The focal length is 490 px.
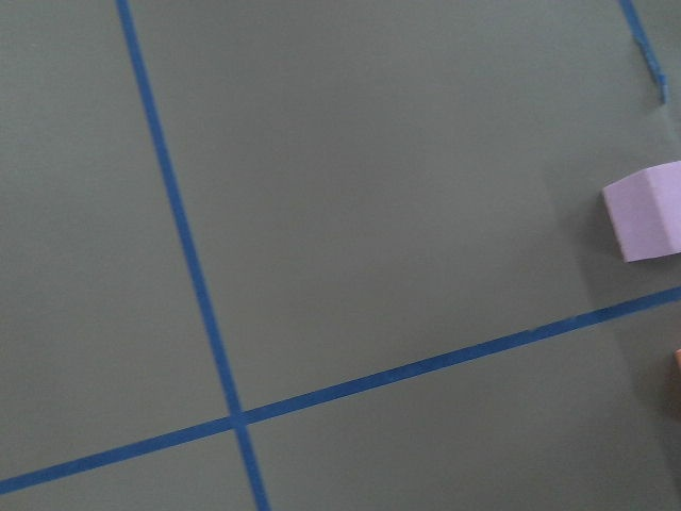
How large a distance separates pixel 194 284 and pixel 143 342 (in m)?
0.059

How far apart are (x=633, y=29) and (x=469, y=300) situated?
0.826ft

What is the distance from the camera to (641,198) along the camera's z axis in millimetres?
354

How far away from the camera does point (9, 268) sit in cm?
39.1

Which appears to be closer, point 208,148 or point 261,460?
point 261,460

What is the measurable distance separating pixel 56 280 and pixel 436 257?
298mm

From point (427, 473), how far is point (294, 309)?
0.512 feet

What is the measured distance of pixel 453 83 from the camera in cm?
39.1

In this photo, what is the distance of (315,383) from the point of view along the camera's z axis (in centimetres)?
37.4

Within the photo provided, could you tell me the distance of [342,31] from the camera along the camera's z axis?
399 mm

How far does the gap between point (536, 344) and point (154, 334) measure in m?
0.290

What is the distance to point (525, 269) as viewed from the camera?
0.375 m

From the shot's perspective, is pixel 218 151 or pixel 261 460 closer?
pixel 261 460

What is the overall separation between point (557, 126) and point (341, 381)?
0.846 ft

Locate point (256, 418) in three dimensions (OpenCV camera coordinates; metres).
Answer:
(-0.063, 0.121, 0.373)

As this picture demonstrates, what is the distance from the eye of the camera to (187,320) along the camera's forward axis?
38.2cm

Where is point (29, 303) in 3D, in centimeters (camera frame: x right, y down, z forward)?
(-24.5, 3.6, 38.8)

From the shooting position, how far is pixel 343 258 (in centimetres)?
38.2

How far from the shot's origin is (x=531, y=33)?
15.41 inches

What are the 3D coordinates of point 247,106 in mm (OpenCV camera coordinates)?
(-75, -121, 396)
